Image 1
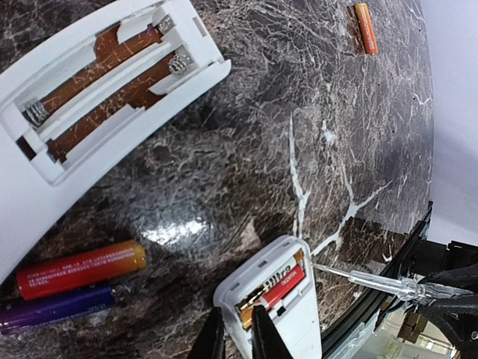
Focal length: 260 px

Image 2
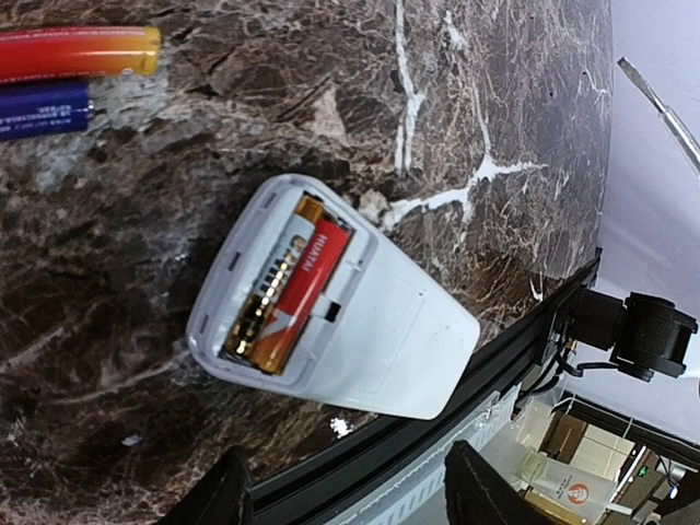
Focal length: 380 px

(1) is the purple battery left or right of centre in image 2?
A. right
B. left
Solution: B
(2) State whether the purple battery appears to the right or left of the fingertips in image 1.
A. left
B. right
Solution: A
